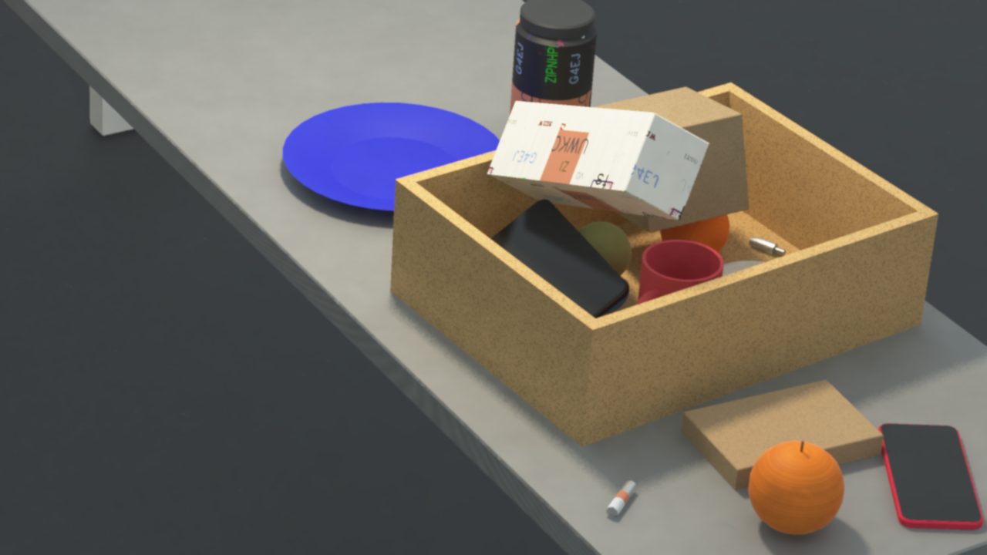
<question>Determine whether the battery @ (621,499) is positioned farther from the camera than the plate @ (378,149).</question>
<answer>no</answer>
<question>Straight-line distance, the battery @ (621,499) to the plate @ (378,149)? No need to be exact.</question>
<answer>2 feet</answer>
<question>Less than 5.3 feet between the lens and the plug @ (766,246)?</question>
<answer>no</answer>
<question>From where this photo was taken, how far away is pixel (777,494)? No need to be exact.</question>
<answer>8 feet</answer>
<question>From where this photo was taken, how far away is the phone @ (930,477)? No need to be exact.</question>
<answer>8 feet</answer>
<question>When you look at this picture and think about how far things are from the camera, which would you say is nearer, pixel (56,437) or pixel (704,441)?</question>
<answer>pixel (704,441)</answer>
<question>Pixel (942,101) from the phone @ (930,477), distance? No need to be exact.</question>
<answer>7 feet</answer>
<question>Given pixel (942,101) and pixel (587,53), return the one farther from the camera.</question>
<answer>pixel (942,101)</answer>
